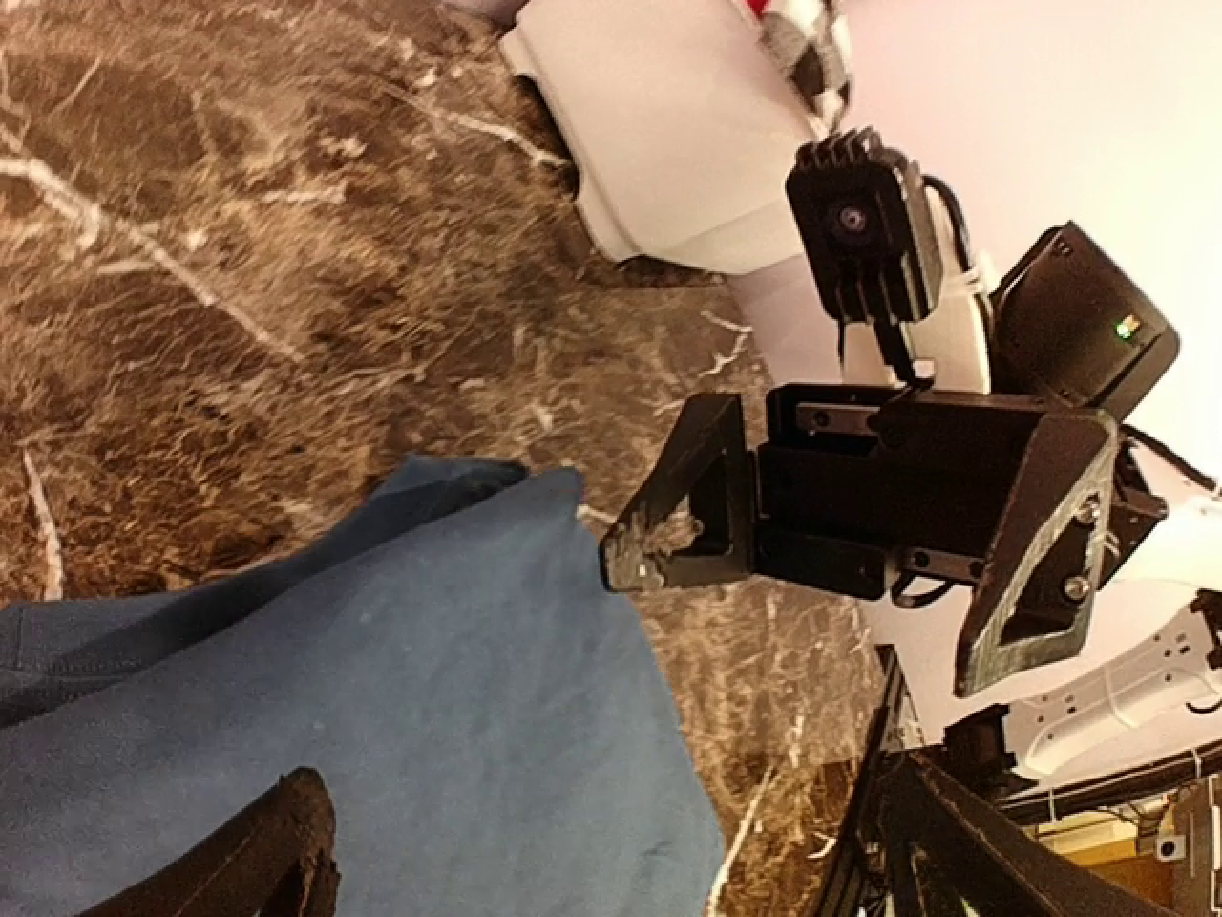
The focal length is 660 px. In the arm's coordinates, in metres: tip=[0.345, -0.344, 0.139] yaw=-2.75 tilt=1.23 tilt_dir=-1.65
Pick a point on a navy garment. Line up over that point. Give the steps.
Navy garment: pixel (443, 658)
Where the gripper would land: (276, 798)
Offset right in the image: about 0.041 m
Offset up in the image: about 0.052 m
Image right, in the arm's axes = (cos(yaw), sin(yaw)) = (cos(-2.75), sin(-2.75)) = (-0.924, -0.382)
Image up, in the arm's axes = (-sin(yaw), cos(yaw)) = (0.382, -0.924)
Move = offset right * image right + offset up * image up = 0.041 * (-0.924, -0.382) + 0.052 * (0.382, -0.924) = (-0.018, -0.064) m
New position = tip + move = (0.345, -0.344) + (-0.018, -0.064) = (0.327, -0.408) m
Length of the move = sqrt((-0.018)^2 + (-0.064)^2) = 0.066 m
Already lined up (within 0.02 m)? 0.066 >= 0.02, so no
